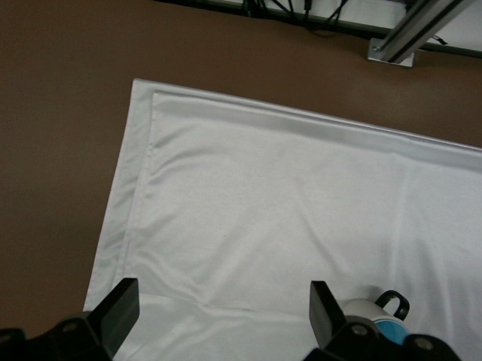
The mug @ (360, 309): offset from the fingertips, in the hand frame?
195 mm to the right / 162 mm down / 281 mm forward

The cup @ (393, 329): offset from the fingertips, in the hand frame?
217 mm to the right / 160 mm down / 223 mm forward

